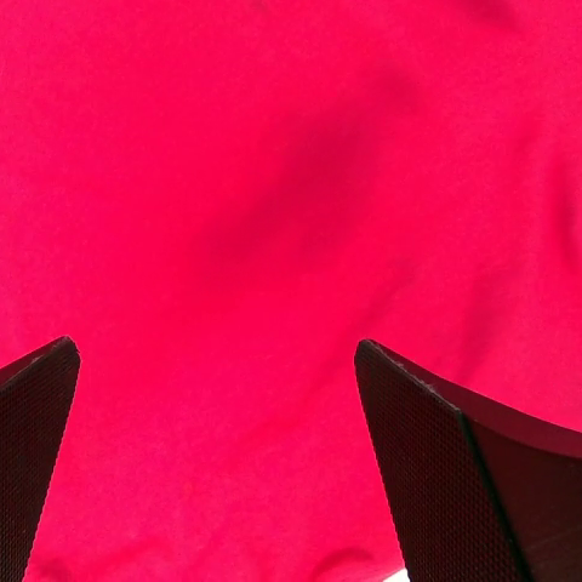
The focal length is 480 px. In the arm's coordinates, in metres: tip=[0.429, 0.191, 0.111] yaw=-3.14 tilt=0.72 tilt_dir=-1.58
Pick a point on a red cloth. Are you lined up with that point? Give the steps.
Red cloth: at (218, 193)
Going straight down, the gripper lands at: (214, 298)
Gap right in the picture: about 0.001 m
Gap up in the picture: about 0.052 m
Picture right, in the arm's axes = (cos(yaw), sin(yaw)) = (cos(-3.14), sin(-3.14)) = (-1.000, -0.002)
Picture up, in the arm's axes = (-sin(yaw), cos(yaw)) = (0.002, -1.000)
Move = gap right * picture right + gap up * picture up = 0.001 * (-1.000, -0.002) + 0.052 * (0.002, -1.000) = (-0.001, -0.052) m
New position = tip + move = (0.429, 0.191) + (-0.001, -0.052) = (0.428, 0.139) m
Distance to move = sqrt((-0.001)^2 + (-0.052)^2) = 0.052 m
Lined up (within 0.02 m)? 0.052 >= 0.02, so no
